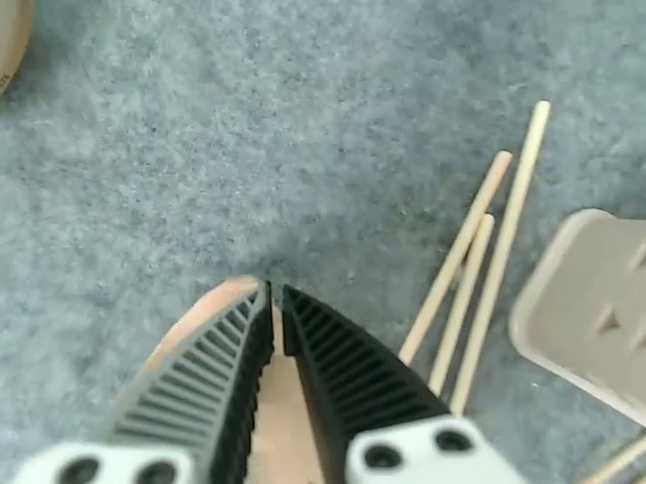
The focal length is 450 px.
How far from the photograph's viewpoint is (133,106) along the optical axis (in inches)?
6.75

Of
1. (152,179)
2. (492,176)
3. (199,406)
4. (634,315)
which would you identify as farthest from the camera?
(492,176)

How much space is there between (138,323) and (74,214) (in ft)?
0.157

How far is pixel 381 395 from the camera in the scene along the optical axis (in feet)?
0.291

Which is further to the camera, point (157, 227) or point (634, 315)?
point (157, 227)

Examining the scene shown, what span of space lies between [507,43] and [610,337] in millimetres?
122

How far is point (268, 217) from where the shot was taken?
0.598ft

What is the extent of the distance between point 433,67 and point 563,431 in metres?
0.175

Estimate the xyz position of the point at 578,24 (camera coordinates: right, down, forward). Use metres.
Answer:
(0.110, -0.093, 0.195)

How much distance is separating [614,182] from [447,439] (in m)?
0.179

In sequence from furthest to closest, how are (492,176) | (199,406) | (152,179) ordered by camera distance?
(492,176)
(152,179)
(199,406)

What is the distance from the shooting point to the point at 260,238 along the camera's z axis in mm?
182

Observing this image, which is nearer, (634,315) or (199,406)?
(199,406)

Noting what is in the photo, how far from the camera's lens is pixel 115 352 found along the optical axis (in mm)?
179

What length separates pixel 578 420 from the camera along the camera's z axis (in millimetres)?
213

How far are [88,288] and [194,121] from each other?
7.6 centimetres

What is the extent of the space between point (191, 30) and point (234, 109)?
0.106 feet

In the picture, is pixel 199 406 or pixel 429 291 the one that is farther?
pixel 429 291

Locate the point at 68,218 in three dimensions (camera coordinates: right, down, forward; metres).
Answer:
(-0.095, -0.009, 0.171)

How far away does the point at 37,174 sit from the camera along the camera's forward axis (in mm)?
168

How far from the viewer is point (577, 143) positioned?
0.657ft

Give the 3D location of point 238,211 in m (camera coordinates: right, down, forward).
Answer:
(-0.033, -0.012, 0.180)

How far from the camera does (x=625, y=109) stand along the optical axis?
0.664 ft
